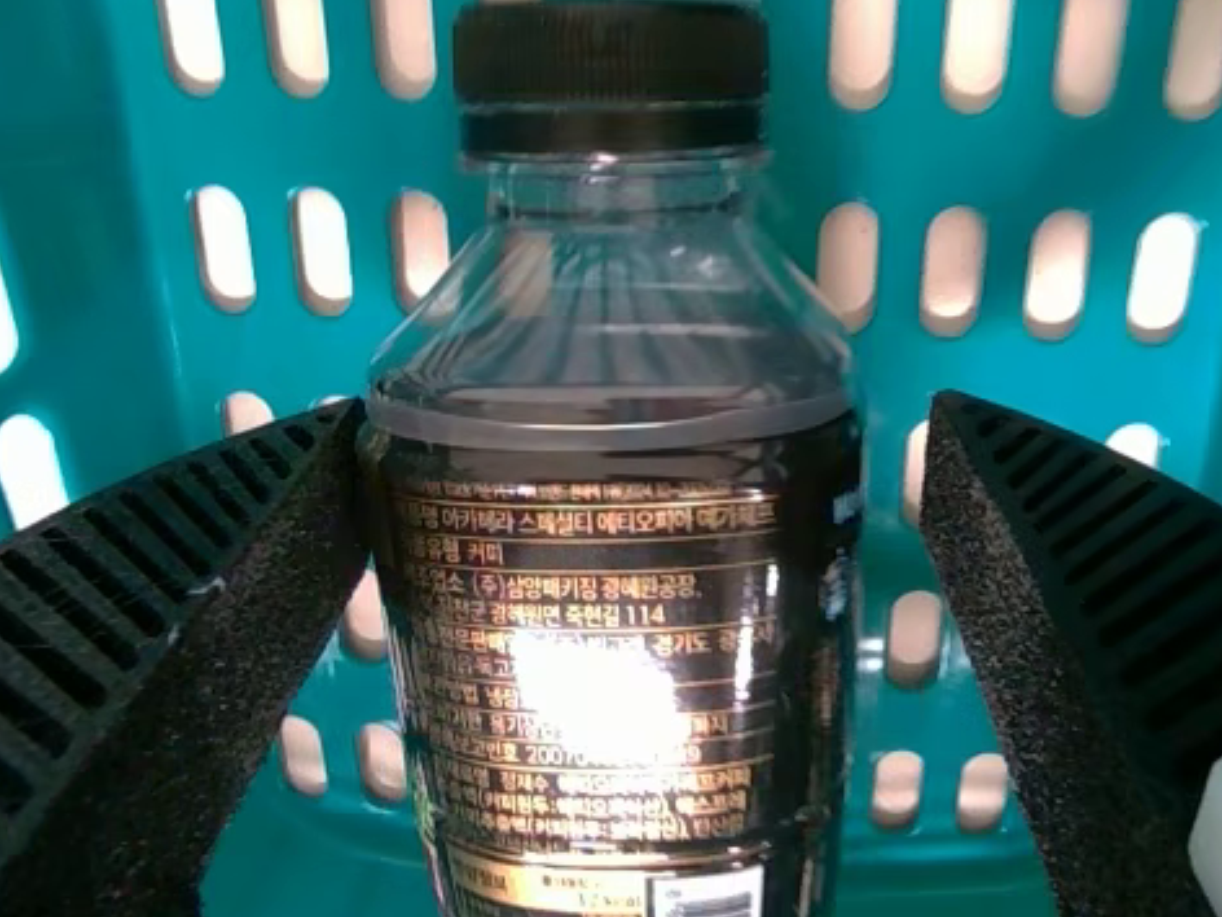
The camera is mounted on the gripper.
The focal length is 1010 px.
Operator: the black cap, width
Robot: About 0.016 m.
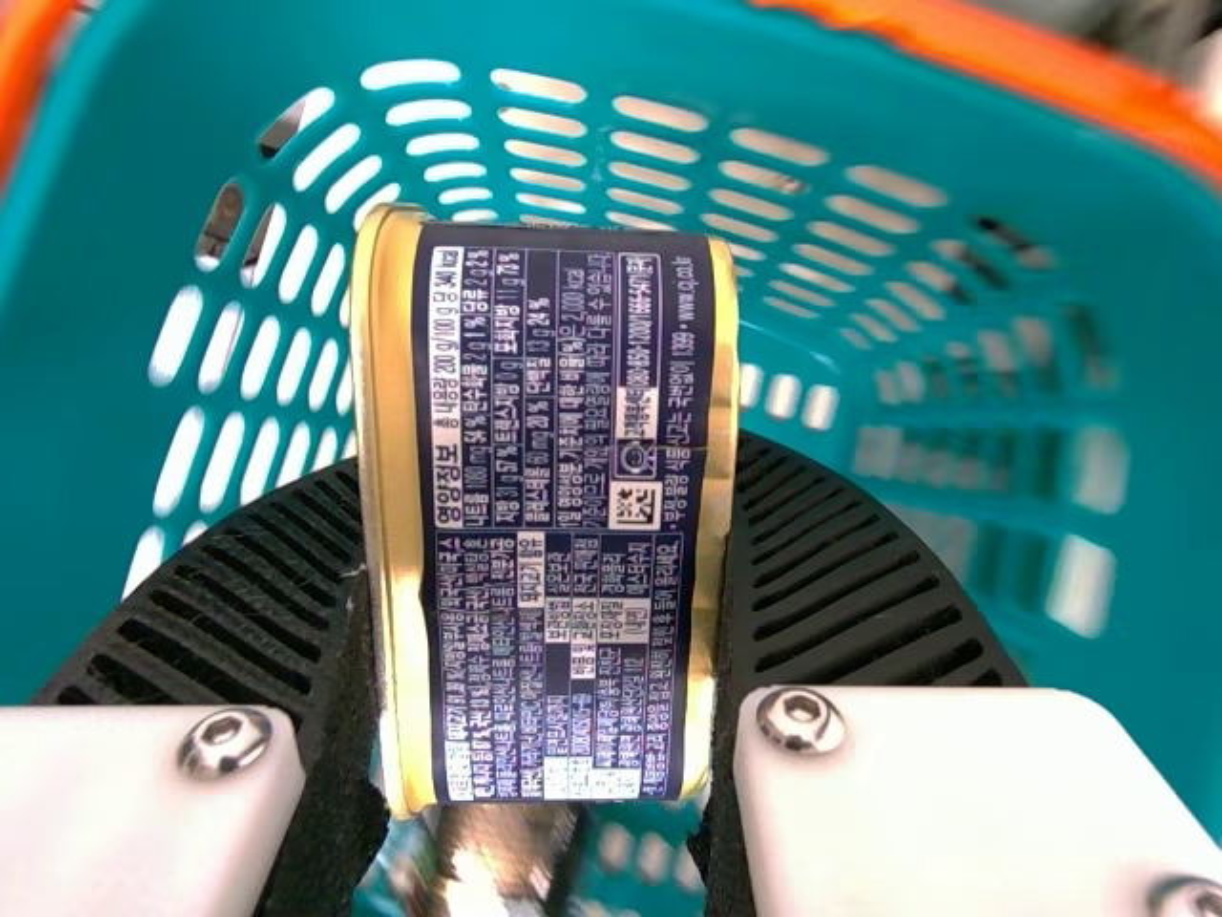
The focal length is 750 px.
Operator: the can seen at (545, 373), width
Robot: About 0.049 m.
